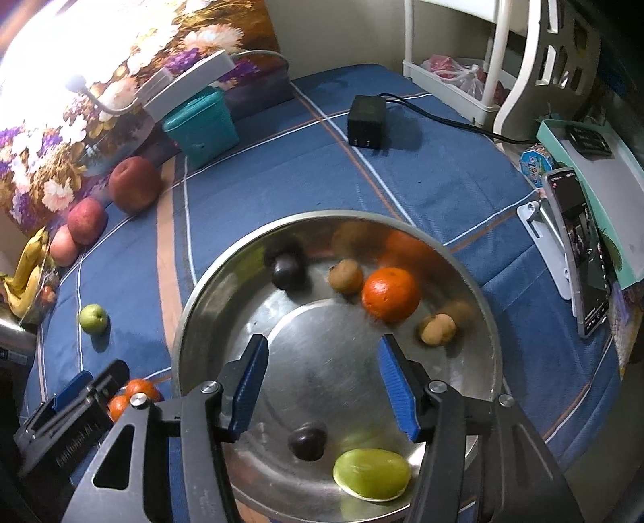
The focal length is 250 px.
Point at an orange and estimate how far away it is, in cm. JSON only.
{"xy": [390, 293], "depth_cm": 14.8}
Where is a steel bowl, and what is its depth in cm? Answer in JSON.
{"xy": [323, 376], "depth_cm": 16.8}
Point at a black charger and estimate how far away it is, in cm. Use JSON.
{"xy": [365, 120], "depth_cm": 20.8}
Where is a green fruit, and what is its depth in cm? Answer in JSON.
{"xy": [372, 474], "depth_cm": 10.8}
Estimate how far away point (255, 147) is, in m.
0.27
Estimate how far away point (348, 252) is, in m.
0.19
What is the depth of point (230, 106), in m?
0.28
